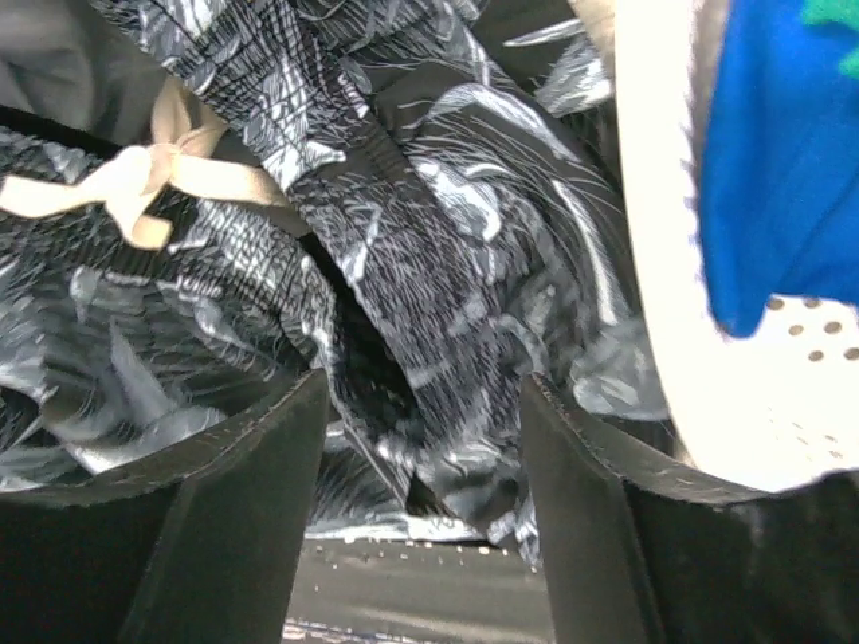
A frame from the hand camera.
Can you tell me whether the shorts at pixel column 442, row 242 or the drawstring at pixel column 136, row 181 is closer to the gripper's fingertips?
the shorts

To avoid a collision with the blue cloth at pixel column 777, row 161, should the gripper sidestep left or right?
left

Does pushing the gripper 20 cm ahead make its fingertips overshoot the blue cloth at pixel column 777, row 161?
yes

